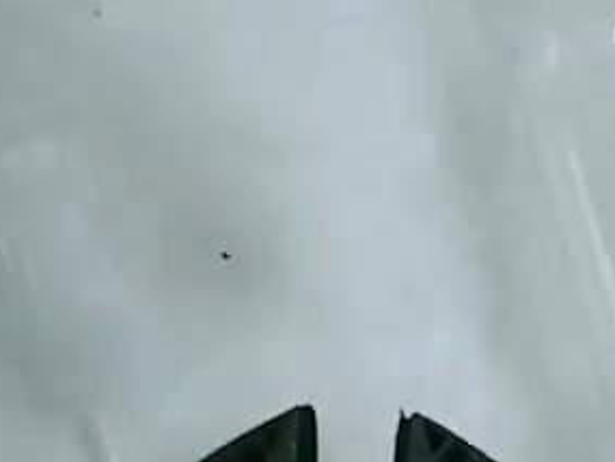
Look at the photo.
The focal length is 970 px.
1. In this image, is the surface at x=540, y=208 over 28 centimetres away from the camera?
no
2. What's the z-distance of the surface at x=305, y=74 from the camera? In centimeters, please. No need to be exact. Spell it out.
fifteen centimetres
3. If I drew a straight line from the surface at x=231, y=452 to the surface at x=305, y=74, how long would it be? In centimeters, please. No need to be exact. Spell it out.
six centimetres
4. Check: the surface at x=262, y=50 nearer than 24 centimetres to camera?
yes
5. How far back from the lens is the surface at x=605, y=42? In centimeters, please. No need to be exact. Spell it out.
fourteen centimetres
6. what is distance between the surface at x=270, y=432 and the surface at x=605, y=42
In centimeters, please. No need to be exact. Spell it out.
seven centimetres
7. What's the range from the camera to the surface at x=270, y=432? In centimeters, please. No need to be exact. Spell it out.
thirteen centimetres
